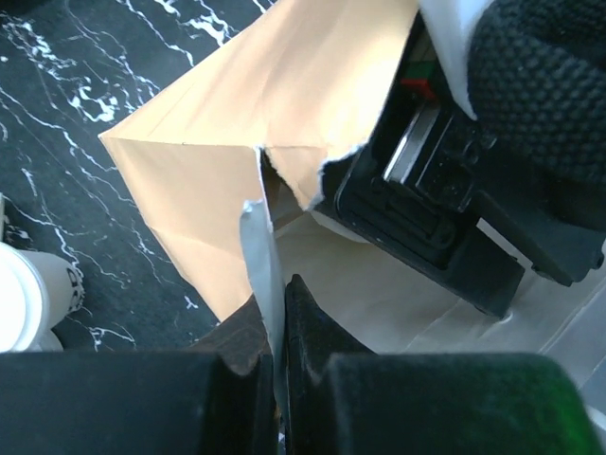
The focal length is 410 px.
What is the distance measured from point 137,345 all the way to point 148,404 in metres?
0.388

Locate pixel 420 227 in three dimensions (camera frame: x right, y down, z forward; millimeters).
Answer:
(29, 0, 103)

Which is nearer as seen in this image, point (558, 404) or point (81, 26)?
point (558, 404)

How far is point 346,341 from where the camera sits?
85 millimetres

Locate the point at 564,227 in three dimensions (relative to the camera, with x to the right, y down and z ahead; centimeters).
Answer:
(6.7, 0.0, 10.6)

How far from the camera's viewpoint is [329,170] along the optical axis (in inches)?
3.50

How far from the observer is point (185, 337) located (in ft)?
1.260

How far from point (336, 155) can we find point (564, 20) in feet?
0.156

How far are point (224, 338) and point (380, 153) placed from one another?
0.169ft

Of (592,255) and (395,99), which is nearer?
(395,99)

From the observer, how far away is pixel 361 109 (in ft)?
0.270

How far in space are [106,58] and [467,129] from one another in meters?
0.396

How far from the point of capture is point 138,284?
0.379 meters

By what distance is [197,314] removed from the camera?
386mm

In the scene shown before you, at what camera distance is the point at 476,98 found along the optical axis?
79 millimetres

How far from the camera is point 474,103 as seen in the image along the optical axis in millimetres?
80

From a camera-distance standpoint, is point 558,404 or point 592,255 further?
point 592,255
